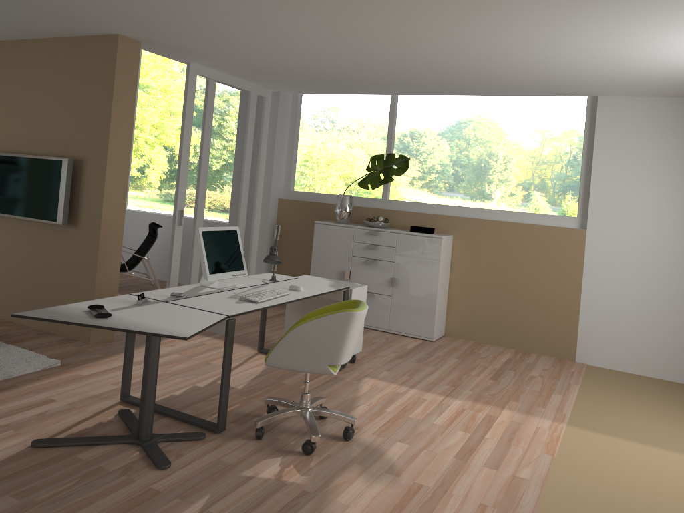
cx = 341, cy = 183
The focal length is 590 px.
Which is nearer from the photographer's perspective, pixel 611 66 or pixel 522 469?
pixel 522 469

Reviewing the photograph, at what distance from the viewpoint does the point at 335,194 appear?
7.18 m

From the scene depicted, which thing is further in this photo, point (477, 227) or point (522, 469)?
point (477, 227)

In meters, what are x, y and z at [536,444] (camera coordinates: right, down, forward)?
(1.22, 1.63, 3.68)

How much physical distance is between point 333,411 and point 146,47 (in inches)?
145

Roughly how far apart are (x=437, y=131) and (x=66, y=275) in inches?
159

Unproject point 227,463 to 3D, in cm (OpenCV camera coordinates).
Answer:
(-60, 146, 307)

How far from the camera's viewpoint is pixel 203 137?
20.4 feet

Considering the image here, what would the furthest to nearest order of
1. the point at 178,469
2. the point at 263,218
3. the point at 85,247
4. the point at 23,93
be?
the point at 263,218 → the point at 23,93 → the point at 85,247 → the point at 178,469

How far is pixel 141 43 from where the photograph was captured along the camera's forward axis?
5.25 meters

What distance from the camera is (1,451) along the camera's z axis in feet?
9.80

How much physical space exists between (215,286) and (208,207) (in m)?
2.23

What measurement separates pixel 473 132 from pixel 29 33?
4483 mm

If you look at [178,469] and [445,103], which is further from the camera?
[445,103]

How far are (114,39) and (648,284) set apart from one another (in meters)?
5.31

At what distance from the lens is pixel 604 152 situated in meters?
5.75

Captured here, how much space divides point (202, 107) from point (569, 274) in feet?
13.5

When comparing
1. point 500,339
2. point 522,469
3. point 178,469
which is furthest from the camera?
point 500,339

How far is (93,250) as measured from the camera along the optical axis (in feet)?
16.4

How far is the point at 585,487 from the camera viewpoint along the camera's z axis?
3.17 meters

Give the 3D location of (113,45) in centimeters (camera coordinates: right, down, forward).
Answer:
(-194, -118, 500)

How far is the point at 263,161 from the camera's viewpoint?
729 cm

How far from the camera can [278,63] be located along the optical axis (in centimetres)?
562
